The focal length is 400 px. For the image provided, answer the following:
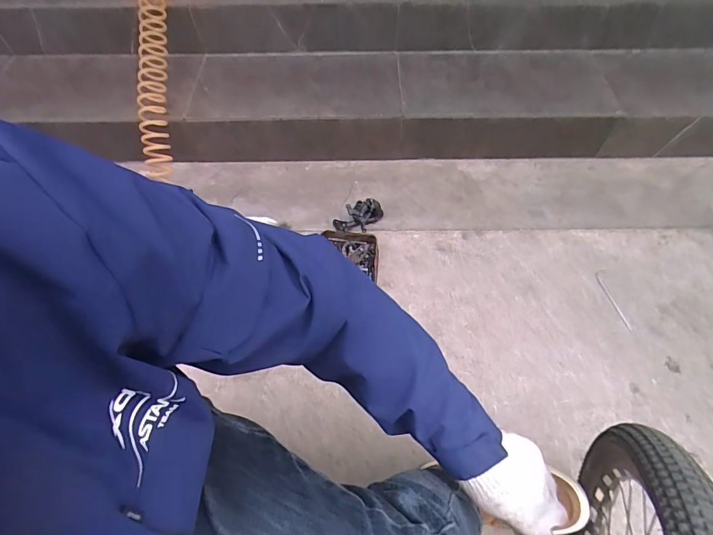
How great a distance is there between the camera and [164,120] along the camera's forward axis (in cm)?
111.5

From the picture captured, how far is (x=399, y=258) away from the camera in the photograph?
1.015m

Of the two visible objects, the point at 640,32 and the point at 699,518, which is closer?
the point at 699,518

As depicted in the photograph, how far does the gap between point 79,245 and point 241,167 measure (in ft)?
3.740

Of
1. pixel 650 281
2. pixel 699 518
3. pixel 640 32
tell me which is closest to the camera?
pixel 699 518

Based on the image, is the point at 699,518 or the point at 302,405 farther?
the point at 302,405

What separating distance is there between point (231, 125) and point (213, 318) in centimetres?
101.6

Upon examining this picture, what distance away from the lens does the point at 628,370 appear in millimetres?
859

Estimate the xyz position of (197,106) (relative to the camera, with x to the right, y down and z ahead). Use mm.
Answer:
(-451, -458, 1144)

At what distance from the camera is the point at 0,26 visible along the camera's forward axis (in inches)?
45.66

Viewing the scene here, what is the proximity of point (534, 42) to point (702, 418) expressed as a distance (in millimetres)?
1003

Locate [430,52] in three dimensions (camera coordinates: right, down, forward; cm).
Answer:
(20.0, -58.2, 109.2)

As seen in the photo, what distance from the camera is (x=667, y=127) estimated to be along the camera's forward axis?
1046 millimetres

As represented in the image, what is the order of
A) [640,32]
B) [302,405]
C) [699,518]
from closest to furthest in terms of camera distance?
[699,518]
[302,405]
[640,32]

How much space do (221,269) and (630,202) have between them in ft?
3.739

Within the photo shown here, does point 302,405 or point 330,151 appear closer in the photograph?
point 302,405

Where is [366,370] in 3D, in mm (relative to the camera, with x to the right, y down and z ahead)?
(10, 99, 388)

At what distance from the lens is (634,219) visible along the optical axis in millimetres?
1032

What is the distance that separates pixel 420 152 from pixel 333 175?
266 millimetres

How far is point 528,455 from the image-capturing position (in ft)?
1.482

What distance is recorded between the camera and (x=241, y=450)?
1.254 feet

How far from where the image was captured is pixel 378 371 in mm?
387

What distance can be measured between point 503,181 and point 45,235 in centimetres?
111.6
